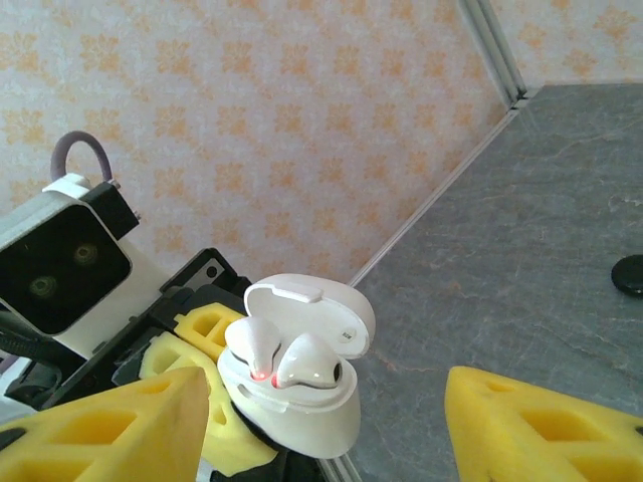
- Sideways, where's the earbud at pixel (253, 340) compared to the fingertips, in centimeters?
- Left 2.2cm.
